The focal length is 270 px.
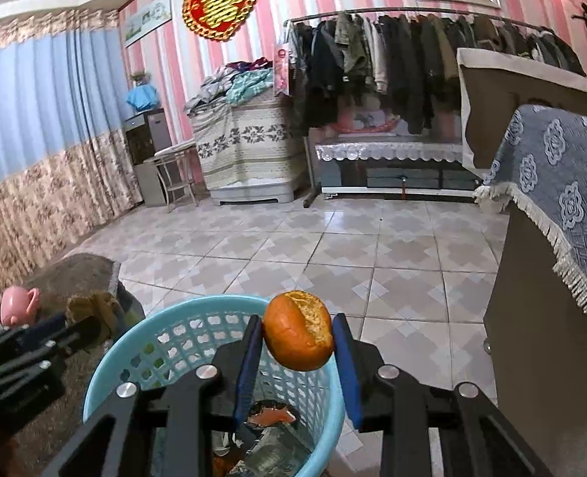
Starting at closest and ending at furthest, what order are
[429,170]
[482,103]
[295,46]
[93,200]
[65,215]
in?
[482,103], [295,46], [429,170], [65,215], [93,200]

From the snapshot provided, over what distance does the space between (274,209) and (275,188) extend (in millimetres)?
172

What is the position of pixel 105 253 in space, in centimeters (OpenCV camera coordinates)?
(-152.2, 10.5, 182.8)

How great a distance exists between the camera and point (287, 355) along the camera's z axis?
0.326ft

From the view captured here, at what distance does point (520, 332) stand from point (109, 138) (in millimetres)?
3402

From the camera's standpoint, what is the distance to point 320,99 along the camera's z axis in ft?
5.384

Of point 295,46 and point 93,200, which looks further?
point 93,200

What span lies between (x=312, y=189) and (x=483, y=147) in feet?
4.231

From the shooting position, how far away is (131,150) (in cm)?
250.3

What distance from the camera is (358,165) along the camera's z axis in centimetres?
179.8

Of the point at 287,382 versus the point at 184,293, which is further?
the point at 184,293

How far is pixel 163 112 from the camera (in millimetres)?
2467

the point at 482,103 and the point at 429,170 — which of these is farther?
the point at 429,170

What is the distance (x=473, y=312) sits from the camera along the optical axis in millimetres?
803

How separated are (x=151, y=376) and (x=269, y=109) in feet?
5.853

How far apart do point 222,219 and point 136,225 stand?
3.206 feet

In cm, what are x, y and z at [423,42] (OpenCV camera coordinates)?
(75.7, -116.9, 116.2)

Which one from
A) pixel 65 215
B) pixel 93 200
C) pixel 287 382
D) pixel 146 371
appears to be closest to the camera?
pixel 146 371

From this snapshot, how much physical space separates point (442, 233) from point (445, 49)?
1.094 m

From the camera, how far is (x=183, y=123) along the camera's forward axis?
2.496 meters

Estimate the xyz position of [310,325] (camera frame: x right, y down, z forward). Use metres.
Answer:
(0.007, 0.035, 0.106)

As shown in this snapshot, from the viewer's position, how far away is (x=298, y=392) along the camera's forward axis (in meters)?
0.307

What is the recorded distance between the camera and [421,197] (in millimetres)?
1729
